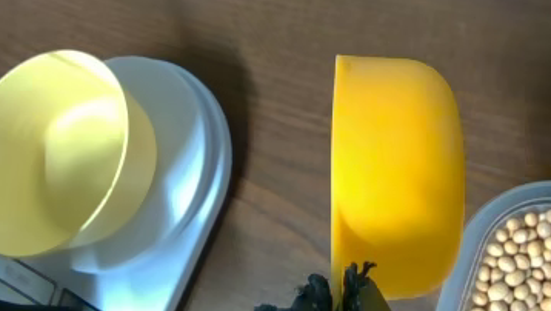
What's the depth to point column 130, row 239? The depth is 30.6 centimetres.
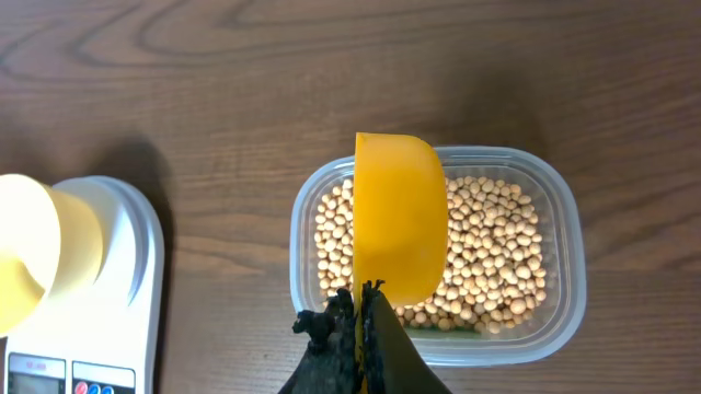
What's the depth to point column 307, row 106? The depth is 31.0 centimetres.
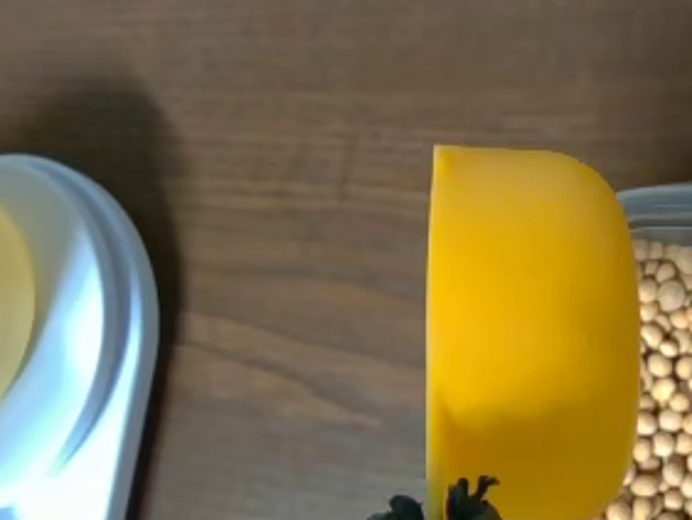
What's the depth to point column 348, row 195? The depth is 31.1 centimetres.
